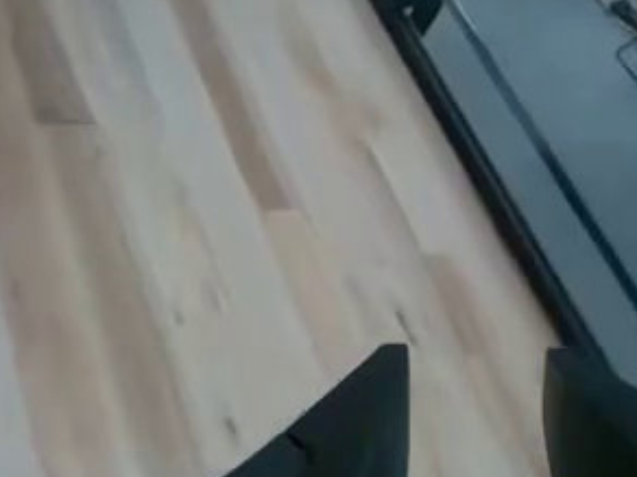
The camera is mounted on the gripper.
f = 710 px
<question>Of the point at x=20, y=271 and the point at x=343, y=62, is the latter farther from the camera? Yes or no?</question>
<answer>yes</answer>
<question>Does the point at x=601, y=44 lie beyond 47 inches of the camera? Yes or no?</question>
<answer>yes</answer>
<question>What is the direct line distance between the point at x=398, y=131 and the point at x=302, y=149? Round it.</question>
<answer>4 inches</answer>
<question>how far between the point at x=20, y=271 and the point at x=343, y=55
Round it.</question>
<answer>14 inches</answer>
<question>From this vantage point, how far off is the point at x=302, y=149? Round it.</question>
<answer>23 inches</answer>
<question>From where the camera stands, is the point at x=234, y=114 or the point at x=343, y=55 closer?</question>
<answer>the point at x=234, y=114</answer>
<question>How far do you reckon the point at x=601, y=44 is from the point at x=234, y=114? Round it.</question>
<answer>98 inches</answer>
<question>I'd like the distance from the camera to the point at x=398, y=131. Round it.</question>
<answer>25 inches</answer>
